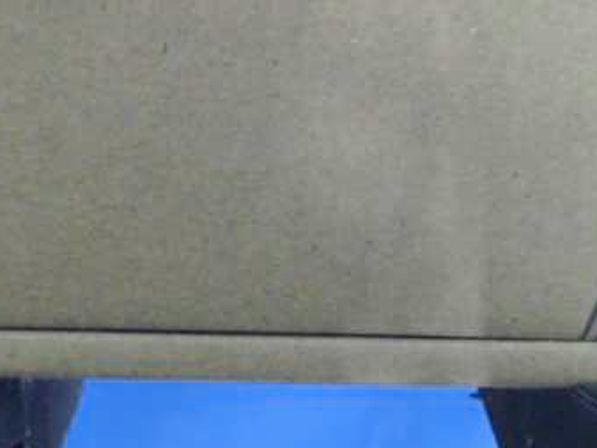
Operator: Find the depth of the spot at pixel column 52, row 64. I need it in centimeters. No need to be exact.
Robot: About 11 cm from the camera.
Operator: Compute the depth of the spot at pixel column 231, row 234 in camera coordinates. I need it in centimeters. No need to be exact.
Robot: Roughly 11 cm.
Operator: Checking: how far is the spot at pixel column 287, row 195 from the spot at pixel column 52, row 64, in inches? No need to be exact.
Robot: Roughly 1 in.
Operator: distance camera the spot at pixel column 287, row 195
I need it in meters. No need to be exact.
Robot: Looks like 0.11 m.
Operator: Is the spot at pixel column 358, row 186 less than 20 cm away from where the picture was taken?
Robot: Yes.
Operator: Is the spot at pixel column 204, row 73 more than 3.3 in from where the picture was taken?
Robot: Yes.
